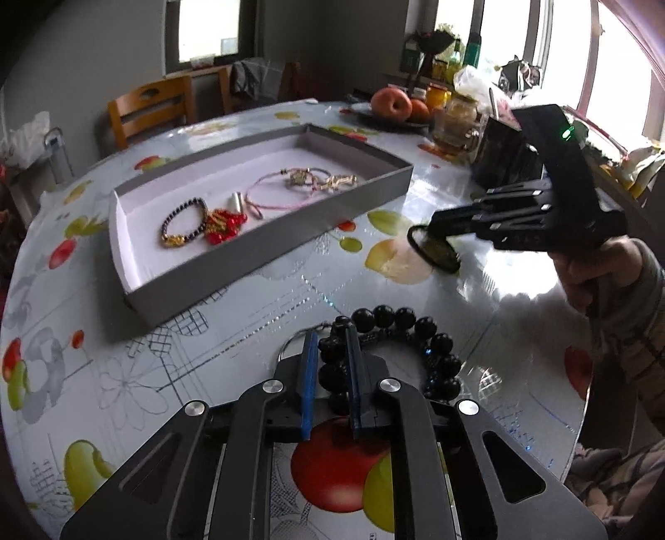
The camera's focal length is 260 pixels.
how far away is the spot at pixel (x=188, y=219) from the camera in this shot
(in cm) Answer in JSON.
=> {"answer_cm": 22.0}
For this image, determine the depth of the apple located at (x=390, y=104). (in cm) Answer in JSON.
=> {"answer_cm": 44.8}
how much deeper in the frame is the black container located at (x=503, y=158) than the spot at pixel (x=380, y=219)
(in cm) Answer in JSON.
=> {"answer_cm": 4.6}
